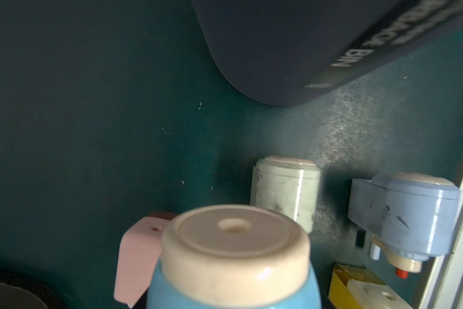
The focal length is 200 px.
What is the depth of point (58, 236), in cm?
26.3
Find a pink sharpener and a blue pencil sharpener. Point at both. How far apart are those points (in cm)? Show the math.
Pink sharpener: at (134, 264), depth ≈ 18.3 cm
Blue pencil sharpener: at (233, 304), depth ≈ 5.5 cm
Gap across the image ≈ 10.1 cm
Depth gap = 18.3 - 5.5 = 12.8 cm
Distance = sqrt(gap across the image^2 + depth gap^2) = sqrt(10.1^2 + 12.8^2) = 16.3 cm
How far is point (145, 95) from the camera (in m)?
0.249
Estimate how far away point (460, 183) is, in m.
0.252
